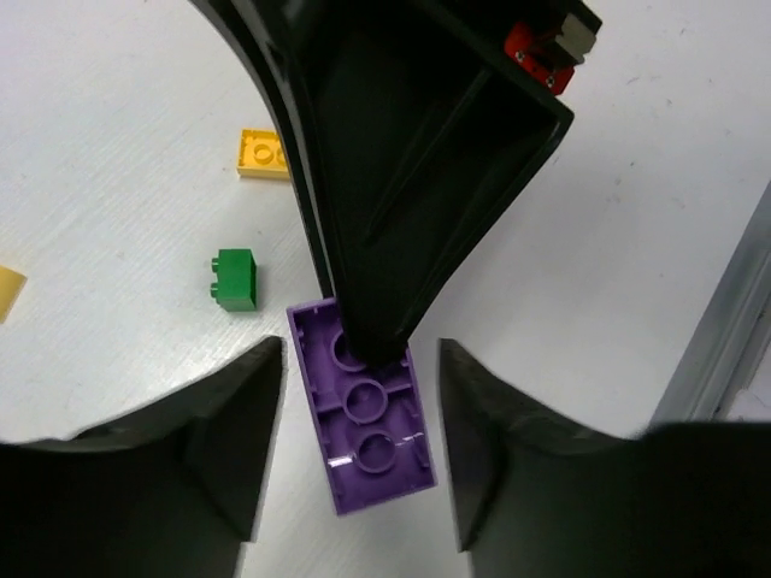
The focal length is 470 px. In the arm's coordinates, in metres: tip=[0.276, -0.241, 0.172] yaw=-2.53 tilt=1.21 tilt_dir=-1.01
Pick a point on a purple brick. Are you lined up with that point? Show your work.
Purple brick: pixel (368, 412)
Where the gripper would land if it went straight down: (359, 346)
Error right in the picture ≈ 0.003 m
Error up in the picture ≈ -0.020 m
Picture right, in the arm's axes = (cos(yaw), sin(yaw)) = (cos(-2.53), sin(-2.53)) = (-0.819, -0.574)
Picture up, in the arm's axes = (-sin(yaw), cos(yaw)) = (0.574, -0.819)
Move = error right × picture right + error up × picture up = 0.003 × (-0.819, -0.574) + (-0.020) × (0.574, -0.819) = (-0.014, 0.015) m
New position = tip + move = (0.276, -0.241) + (-0.014, 0.015) = (0.262, -0.226) m
Distance to move = √((-0.014)² + 0.015²) = 0.021 m
Lined up (within 0.02 m)? 0.021 ≥ 0.02, so no
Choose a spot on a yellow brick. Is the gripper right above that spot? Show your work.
Yellow brick: pixel (260, 153)
Where the gripper would land if it went straight down: (359, 346)
Error right in the picture ≈ -0.058 m
Error up in the picture ≈ 0.166 m
Picture right, in the arm's axes = (cos(yaw), sin(yaw)) = (cos(-2.53), sin(-2.53)) = (-0.819, -0.574)
Picture up, in the arm's axes = (-sin(yaw), cos(yaw)) = (0.574, -0.819)
Move = error right × picture right + error up × picture up = -0.058 × (-0.819, -0.574) + 0.166 × (0.574, -0.819) = (0.143, -0.103) m
New position = tip + move = (0.276, -0.241) + (0.143, -0.103) = (0.419, -0.344) m
Distance to move = √(0.143² + (-0.103)²) = 0.176 m
Lined up (within 0.02 m)? 0.176 ≥ 0.02, so no
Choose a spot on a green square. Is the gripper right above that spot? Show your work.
Green square: pixel (234, 289)
Where the gripper would land if it went straight down: (359, 346)
Error right in the picture ≈ -0.063 m
Error up in the picture ≈ 0.059 m
Picture right, in the arm's axes = (cos(yaw), sin(yaw)) = (cos(-2.53), sin(-2.53)) = (-0.819, -0.574)
Picture up, in the arm's axes = (-sin(yaw), cos(yaw)) = (0.574, -0.819)
Move = error right × picture right + error up × picture up = -0.063 × (-0.819, -0.574) + 0.059 × (0.574, -0.819) = (0.085, -0.012) m
New position = tip + move = (0.276, -0.241) + (0.085, -0.012) = (0.361, -0.253) m
Distance to move = √(0.085² + (-0.012)²) = 0.086 m
Lined up (within 0.02 m)? 0.086 ≥ 0.02, so no
